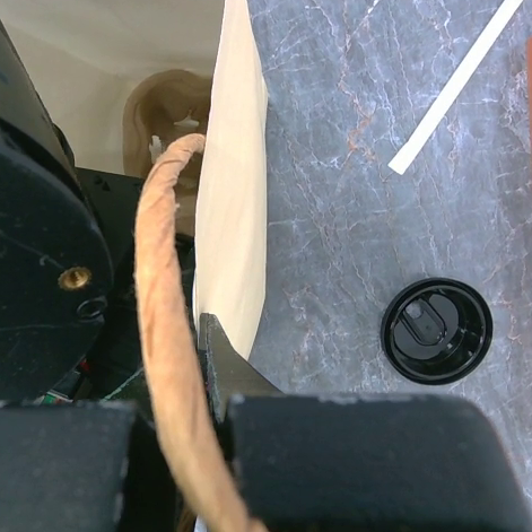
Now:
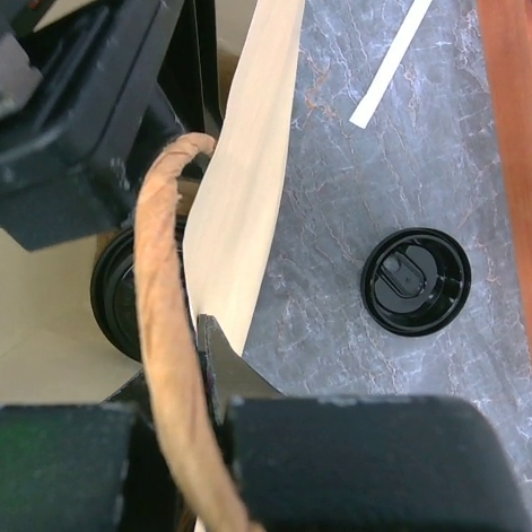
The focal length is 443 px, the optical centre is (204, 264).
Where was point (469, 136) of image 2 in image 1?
[505, 193]
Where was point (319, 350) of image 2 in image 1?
[332, 386]
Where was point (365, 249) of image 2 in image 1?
[389, 292]
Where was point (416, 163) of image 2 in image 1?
[449, 214]
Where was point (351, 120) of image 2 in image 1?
[390, 165]
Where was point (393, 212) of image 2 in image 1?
[421, 260]
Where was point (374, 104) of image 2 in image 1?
[414, 152]
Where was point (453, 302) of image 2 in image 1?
[471, 355]
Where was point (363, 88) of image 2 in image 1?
[405, 135]
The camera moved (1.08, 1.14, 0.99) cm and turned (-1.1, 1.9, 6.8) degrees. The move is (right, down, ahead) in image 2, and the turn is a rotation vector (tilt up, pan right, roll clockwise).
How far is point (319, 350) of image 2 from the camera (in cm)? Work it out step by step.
Match in image 1: (332, 386)
Lens distortion: small
With the camera's turn undone = (332, 386) rotated by (1.1, -1.9, -6.8) degrees = (328, 361)
Parallax in y = 361 - 350 = 11 px
Pixels from centre = 361 - 264 = 97 px
Depth = (focal length × move down - pixels from centre × move ahead) / parallax = (443 × 1.14 - 97 × 0.99) / 11 = (505.02 - 96.03) / 11 = 408.99 / 11 = 37.2 cm
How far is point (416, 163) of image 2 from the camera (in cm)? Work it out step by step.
Match in image 1: (449, 214)
Lens distortion: small
With the camera's turn undone = (449, 214) rotated by (1.1, -1.9, -6.8) degrees = (423, 179)
Parallax in y = 179 - 163 = 16 px
Pixels from centre = 179 - 264 = -85 px
Depth = (focal length × move down - pixels from centre × move ahead) / parallax = (443 × 1.14 - (-85) × 0.99) / 16 = (505.02 - (-84.15)) / 16 = 589.17 / 16 = 36.8 cm
